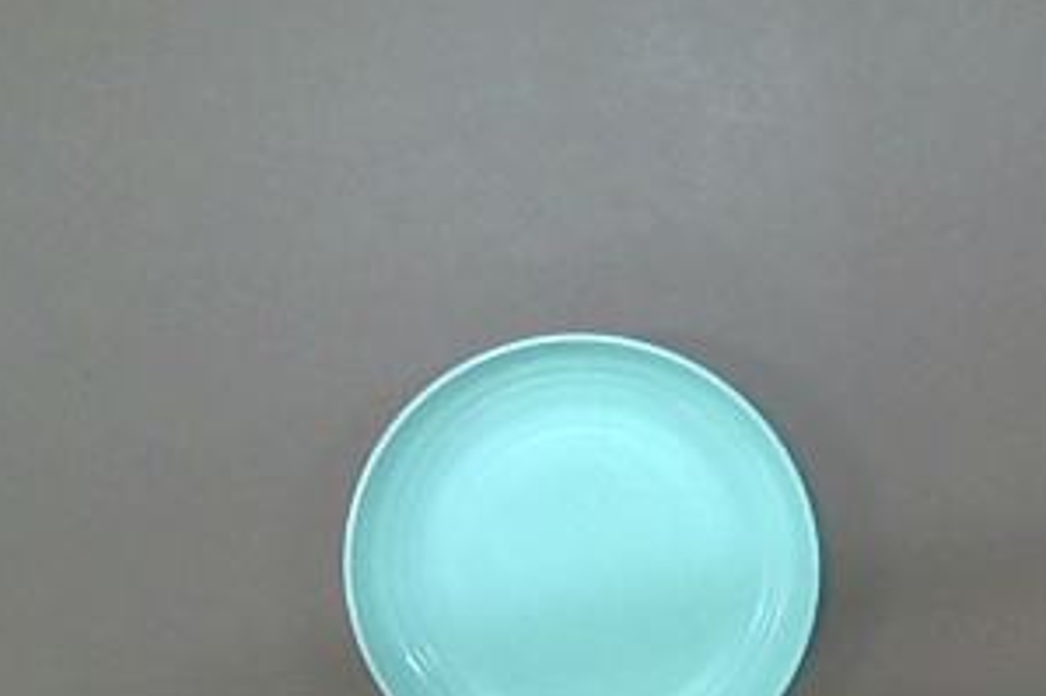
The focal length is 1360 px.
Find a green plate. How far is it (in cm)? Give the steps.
Pixel: (585, 557)
Edges: (348, 568), (816, 568)
Size in pixels = 816 - 348 = 468 px
True size ≈ 19.6 cm
Depth = focal length × true size / size in pixels = 1360 × 19.6 / 468 = 57.0 cm
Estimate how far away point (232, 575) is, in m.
0.59
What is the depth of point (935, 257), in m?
0.57
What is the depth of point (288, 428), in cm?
57.8
